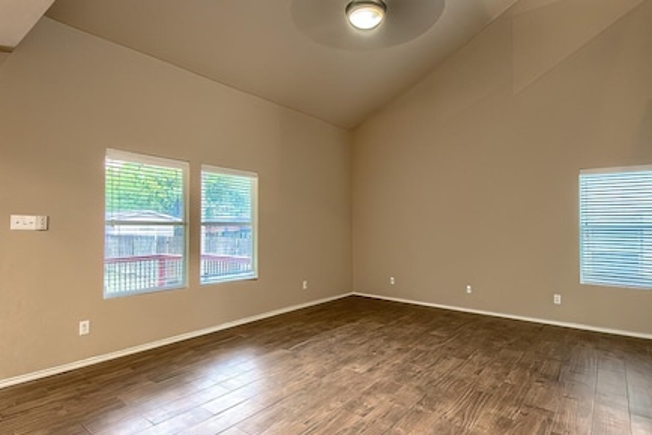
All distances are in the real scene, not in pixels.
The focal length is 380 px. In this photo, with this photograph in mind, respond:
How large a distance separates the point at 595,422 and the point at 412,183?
4032 millimetres

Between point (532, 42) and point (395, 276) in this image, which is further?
point (395, 276)

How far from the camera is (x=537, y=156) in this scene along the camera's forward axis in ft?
15.9

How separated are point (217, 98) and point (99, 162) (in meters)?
1.56

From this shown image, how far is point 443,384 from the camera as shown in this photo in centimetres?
307

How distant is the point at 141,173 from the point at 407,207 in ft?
12.7

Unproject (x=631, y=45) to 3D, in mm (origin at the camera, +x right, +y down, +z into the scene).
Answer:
(3547, -1994, 4237)

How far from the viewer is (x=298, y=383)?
3.11m

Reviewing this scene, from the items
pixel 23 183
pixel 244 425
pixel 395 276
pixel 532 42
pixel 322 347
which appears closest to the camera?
pixel 244 425

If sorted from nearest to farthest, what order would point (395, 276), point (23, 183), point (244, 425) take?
point (244, 425)
point (23, 183)
point (395, 276)

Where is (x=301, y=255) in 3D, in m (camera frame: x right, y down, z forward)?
(-0.37, 0.58, 5.77)

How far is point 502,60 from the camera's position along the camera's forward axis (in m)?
5.08

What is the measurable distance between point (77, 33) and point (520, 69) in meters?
5.10

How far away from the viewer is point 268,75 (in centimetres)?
469

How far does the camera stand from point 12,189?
3.11 metres

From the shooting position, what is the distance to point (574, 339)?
13.7 ft

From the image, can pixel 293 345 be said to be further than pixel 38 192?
Yes

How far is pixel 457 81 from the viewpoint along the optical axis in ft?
18.0

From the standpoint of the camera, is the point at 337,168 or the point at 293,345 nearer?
the point at 293,345

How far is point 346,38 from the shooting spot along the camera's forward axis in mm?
4429

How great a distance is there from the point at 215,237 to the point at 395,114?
3525mm

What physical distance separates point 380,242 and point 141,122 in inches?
159

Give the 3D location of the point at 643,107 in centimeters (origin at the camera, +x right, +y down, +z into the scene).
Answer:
(362, -126, 417)
